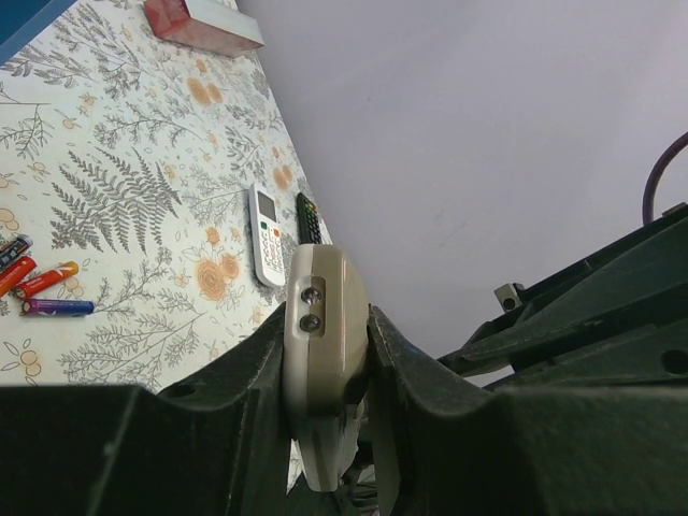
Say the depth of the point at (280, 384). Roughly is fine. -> 10 centimetres.
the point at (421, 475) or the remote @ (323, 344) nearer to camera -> The point at (421, 475).
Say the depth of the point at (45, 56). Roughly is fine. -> 35 centimetres.
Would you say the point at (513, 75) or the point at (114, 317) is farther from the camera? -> The point at (513, 75).
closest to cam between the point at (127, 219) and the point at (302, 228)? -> The point at (127, 219).
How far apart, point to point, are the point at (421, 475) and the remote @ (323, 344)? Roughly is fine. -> 4 centimetres.
